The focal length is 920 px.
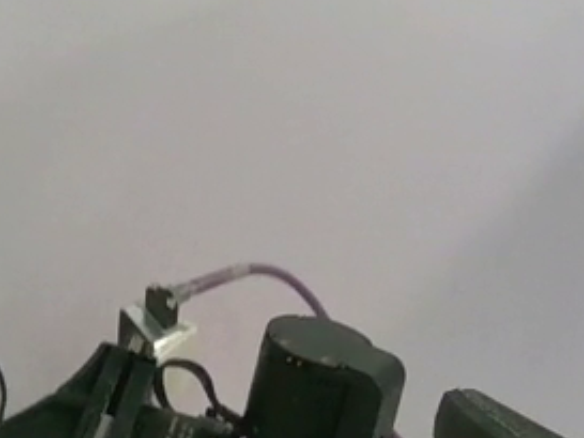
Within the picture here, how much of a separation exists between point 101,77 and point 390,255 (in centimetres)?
33.2

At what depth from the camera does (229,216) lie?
0.80 m

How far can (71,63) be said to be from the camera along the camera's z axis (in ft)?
2.26

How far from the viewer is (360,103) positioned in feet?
2.63

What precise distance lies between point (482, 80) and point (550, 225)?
19.1 cm

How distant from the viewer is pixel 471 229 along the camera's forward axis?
0.91 m

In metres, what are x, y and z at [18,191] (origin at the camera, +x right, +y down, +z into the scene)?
(-0.219, -0.022, 0.718)

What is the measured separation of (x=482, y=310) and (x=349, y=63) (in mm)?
324

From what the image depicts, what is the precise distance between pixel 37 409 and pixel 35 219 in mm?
304

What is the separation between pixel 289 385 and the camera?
43.2cm

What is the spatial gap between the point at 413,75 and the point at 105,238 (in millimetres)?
295

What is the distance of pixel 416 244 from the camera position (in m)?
0.89

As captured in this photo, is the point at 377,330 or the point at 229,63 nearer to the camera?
the point at 229,63

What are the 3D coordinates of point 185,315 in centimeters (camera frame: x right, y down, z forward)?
(-9.9, 8.8, 83.2)

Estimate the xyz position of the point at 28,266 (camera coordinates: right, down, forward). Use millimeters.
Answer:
(-221, 39, 751)

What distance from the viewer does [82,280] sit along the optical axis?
0.78m

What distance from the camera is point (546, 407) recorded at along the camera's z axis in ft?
3.51

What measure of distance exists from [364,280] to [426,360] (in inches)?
5.36

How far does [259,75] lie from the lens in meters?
0.75

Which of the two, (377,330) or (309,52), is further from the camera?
(377,330)
